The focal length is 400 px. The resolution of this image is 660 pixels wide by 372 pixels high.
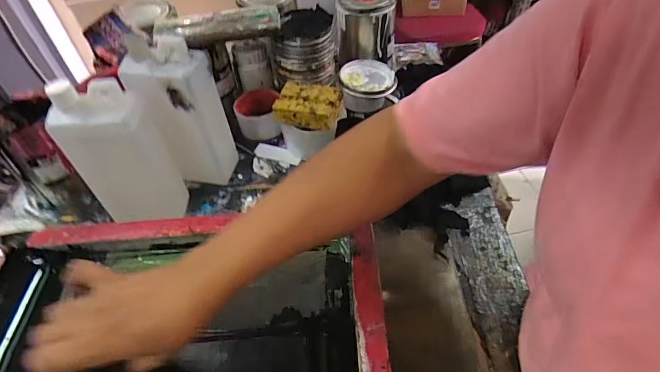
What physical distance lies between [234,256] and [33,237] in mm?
356

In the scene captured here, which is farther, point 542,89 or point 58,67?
point 58,67

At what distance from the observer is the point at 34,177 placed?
22.76 inches

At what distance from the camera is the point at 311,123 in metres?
0.603

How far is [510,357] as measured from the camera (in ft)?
1.424

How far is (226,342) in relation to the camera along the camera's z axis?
1.436 ft

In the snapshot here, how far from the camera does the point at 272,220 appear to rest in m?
0.351

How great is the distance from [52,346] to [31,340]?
0.026 meters

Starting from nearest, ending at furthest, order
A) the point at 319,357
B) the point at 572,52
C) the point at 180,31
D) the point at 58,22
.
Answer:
the point at 572,52, the point at 319,357, the point at 180,31, the point at 58,22

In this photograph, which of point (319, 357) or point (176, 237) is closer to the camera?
point (319, 357)

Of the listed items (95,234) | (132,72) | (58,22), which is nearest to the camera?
(132,72)

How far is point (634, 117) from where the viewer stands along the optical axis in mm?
229

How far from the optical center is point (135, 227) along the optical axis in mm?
525

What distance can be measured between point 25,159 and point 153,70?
0.241 m

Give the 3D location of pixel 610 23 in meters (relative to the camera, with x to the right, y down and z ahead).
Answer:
(0.155, -0.089, 0.221)

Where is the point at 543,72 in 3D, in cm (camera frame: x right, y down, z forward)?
(13.8, -7.4, 25.9)

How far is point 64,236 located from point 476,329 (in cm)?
53.6

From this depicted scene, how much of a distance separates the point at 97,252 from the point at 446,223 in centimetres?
47.6

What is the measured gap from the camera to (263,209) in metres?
0.354

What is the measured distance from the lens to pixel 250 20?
2.089 ft

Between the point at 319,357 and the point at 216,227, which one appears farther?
the point at 216,227

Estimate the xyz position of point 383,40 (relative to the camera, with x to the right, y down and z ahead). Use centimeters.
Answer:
(10.0, -27.4, 75.1)

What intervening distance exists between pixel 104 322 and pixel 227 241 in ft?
0.368
